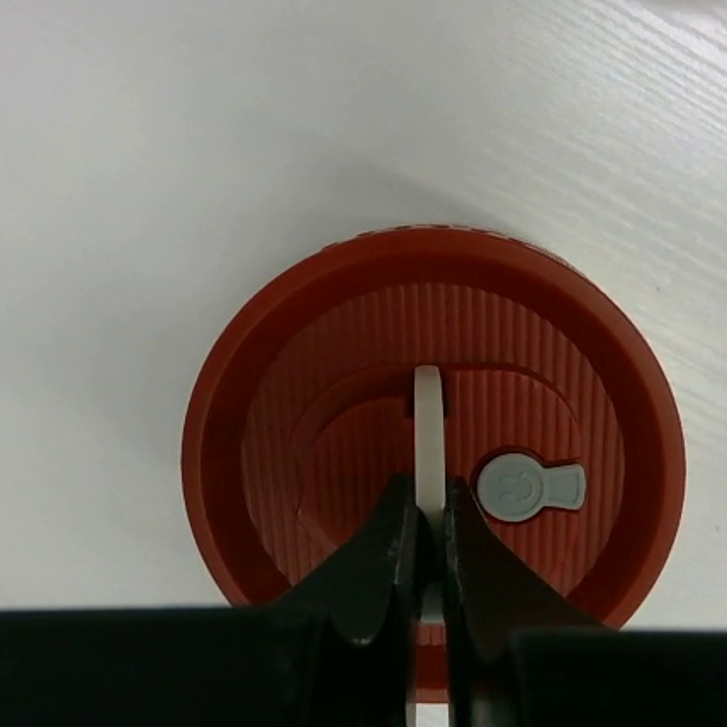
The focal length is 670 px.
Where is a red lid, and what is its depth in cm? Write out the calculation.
Position in the image: (298, 437)
Opposite edges: (188, 405), (682, 434)
Apparent size = √((682 − 188)² + (434 − 405)²) = 495 px
Physical size ≈ 11.0 cm
Distance = focal length × physical size / apparent size = 670 × 11.0 / 495 = 14.9 cm
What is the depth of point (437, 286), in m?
0.15
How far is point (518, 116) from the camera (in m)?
0.18
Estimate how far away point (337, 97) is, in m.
0.18
